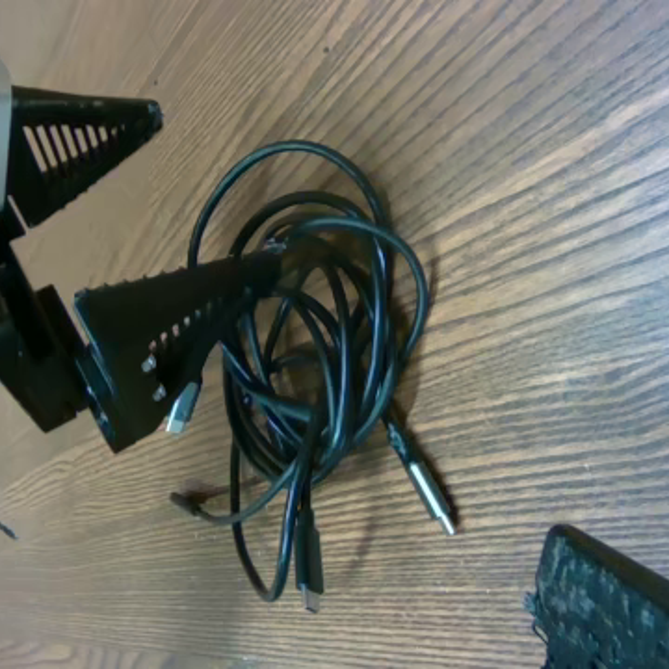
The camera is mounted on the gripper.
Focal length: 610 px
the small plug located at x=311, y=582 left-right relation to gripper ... right
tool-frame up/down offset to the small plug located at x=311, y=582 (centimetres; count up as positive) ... -13
